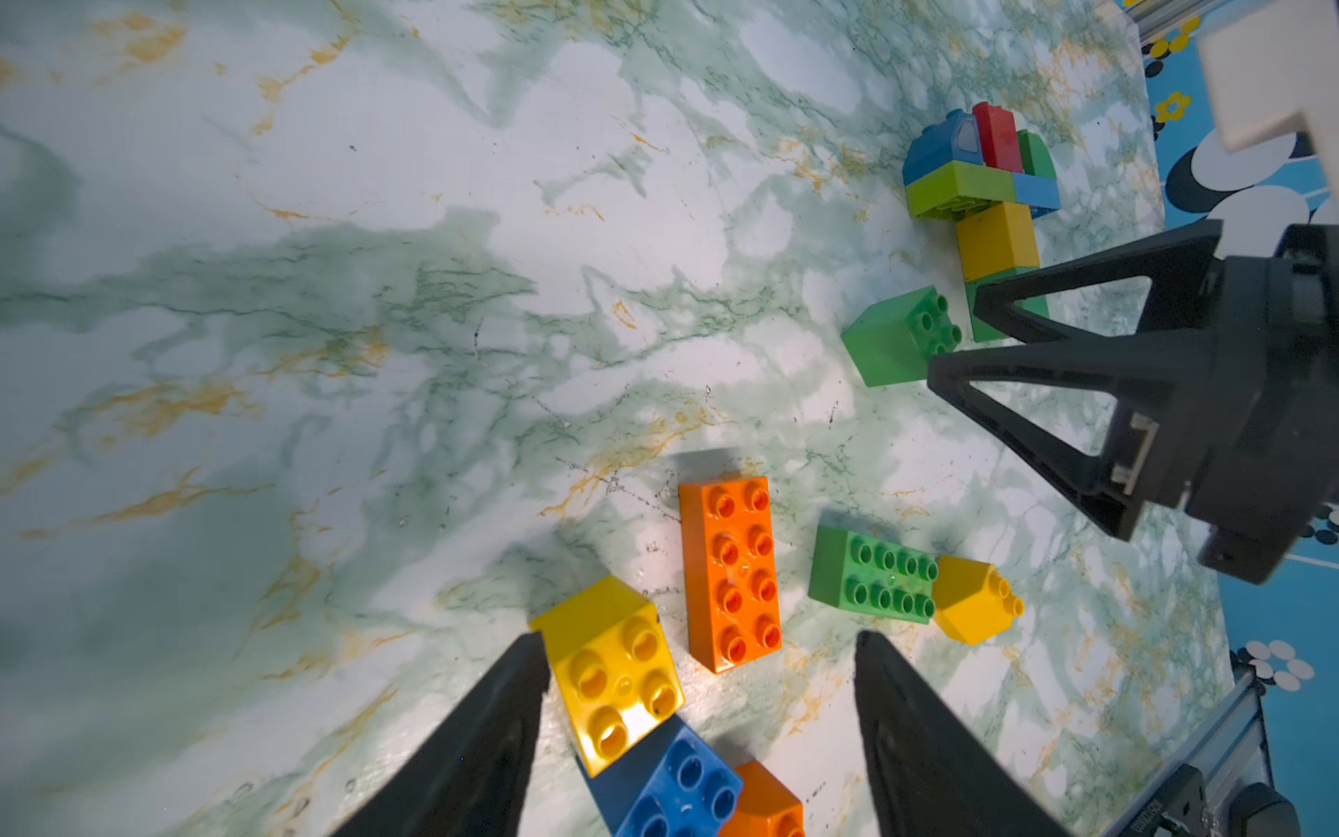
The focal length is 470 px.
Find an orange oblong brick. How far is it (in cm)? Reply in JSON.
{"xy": [730, 572], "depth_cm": 17.9}
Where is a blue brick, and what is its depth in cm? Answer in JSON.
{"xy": [674, 791], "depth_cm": 13.9}
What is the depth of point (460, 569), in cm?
15.1
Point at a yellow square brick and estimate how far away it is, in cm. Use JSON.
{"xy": [616, 674], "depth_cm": 13.3}
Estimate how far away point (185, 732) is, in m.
0.118
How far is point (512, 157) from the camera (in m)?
0.171
